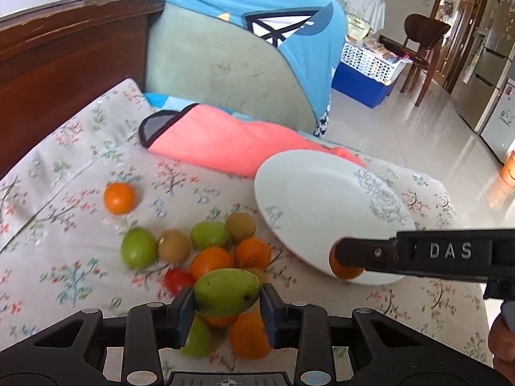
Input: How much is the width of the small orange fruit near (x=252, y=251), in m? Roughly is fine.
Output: About 0.03 meters.
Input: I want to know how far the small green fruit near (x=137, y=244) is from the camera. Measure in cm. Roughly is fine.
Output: Roughly 22 centimeters.
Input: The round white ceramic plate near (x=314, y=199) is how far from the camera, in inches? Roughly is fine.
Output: 13 inches from the camera.
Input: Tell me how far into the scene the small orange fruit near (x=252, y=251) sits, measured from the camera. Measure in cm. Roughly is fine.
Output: Maybe 24 centimeters.
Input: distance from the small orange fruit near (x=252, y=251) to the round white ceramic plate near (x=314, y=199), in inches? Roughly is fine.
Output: Straight line: 5 inches.
